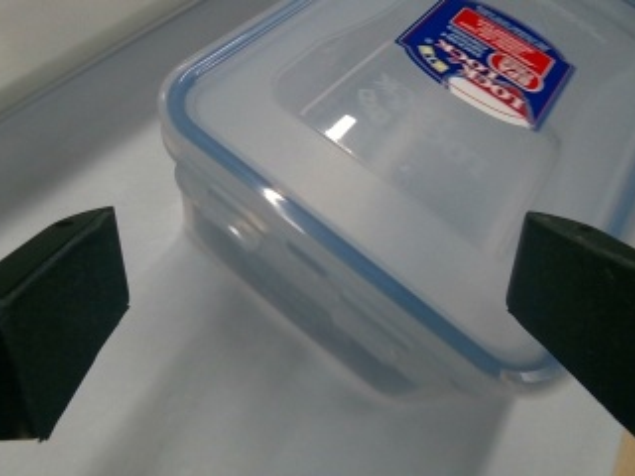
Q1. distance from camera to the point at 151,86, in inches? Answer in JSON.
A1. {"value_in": 7.6}

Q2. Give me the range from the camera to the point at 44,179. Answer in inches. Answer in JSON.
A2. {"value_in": 6.3}

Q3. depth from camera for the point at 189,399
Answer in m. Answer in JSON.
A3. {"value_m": 0.136}

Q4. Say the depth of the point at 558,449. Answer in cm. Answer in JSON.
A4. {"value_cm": 16.0}

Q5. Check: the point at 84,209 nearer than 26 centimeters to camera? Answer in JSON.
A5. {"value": true}

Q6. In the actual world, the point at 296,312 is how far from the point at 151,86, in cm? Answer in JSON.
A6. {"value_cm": 12.5}

